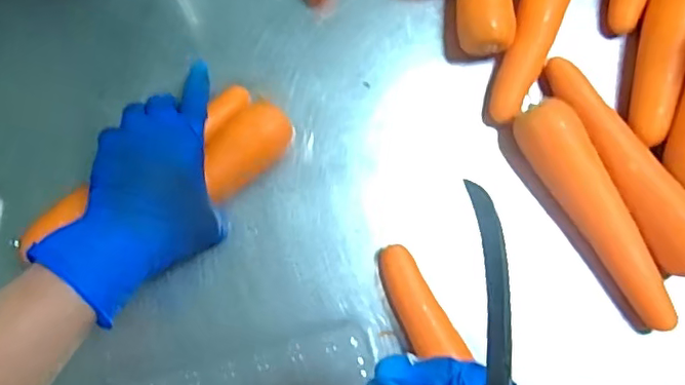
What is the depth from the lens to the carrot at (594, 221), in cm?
43.3
